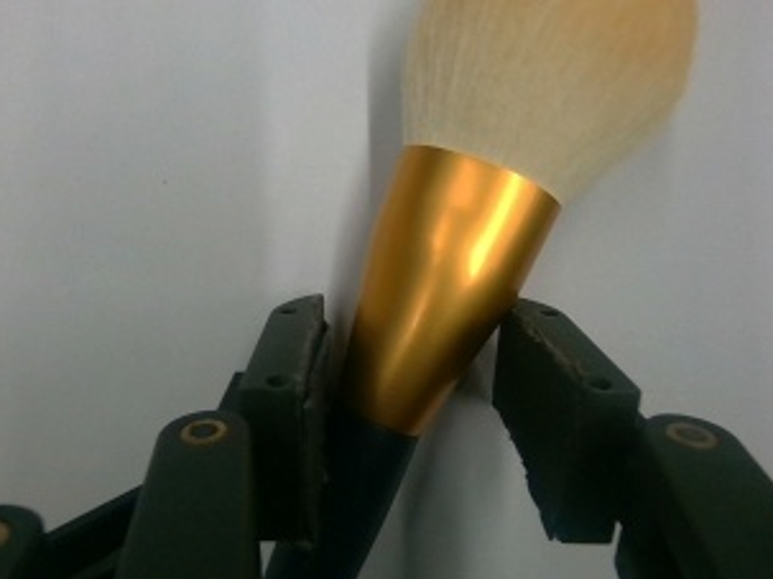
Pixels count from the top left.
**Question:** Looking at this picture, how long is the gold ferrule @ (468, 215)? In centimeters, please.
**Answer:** 4.4 centimeters

